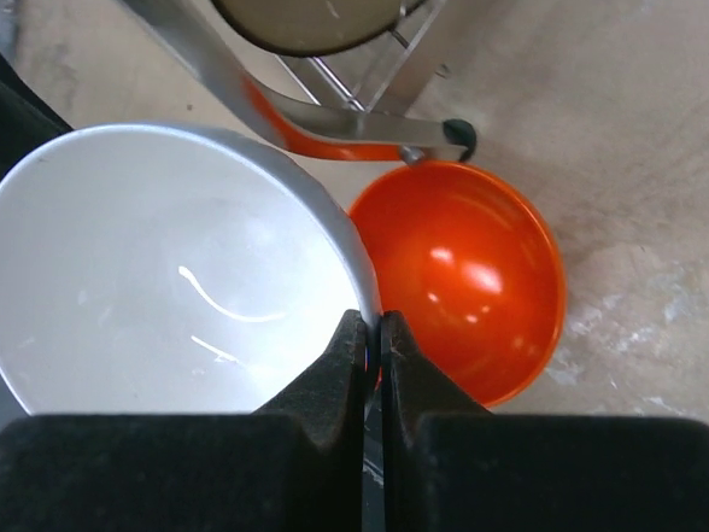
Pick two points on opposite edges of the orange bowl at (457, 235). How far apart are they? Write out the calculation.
Real size ≈ 10.6 cm
Opposite edges: (385, 175), (548, 359)
Apparent size = sqrt((548 - 385)^2 + (359 - 175)^2) = 246 px
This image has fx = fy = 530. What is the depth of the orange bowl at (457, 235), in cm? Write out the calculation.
Depth = focal length * real size / apparent size = 530 * 10.6 / 246 = 22.8 cm
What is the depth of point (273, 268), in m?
0.169
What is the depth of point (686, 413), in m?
0.237
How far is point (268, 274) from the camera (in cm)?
17.1
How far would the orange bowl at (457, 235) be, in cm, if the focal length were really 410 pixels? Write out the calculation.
Depth = focal length * real size / apparent size = 410 * 10.6 / 246 = 17.7 cm
